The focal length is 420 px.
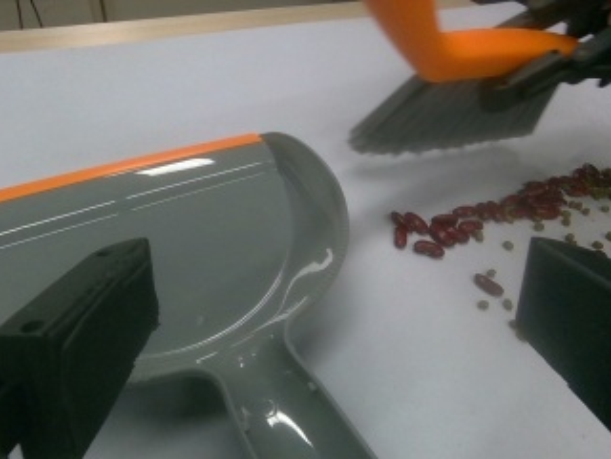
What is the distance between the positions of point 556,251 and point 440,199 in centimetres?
17.7

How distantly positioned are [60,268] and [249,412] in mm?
111

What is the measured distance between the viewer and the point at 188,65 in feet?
1.079

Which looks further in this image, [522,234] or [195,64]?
[195,64]

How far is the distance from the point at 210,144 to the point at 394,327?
152 mm

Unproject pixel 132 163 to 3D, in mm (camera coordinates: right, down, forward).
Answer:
(-97, -37, 228)

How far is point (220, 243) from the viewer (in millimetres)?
201

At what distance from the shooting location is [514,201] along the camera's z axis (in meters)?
0.262

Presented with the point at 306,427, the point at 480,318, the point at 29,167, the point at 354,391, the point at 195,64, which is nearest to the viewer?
the point at 306,427

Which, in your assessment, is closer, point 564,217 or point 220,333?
point 220,333

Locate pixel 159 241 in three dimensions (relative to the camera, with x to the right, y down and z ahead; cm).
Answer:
(-7.0, 0.6, 19.6)

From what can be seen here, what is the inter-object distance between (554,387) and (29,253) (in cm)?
23.4

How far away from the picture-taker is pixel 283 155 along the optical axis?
24.4 centimetres

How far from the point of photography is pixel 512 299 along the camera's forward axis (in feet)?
0.677

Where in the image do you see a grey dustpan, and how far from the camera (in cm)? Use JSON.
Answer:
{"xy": [216, 241], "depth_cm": 20.1}

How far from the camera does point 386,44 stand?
0.419 meters

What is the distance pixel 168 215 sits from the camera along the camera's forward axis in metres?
0.209

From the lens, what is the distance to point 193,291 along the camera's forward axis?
18.0cm
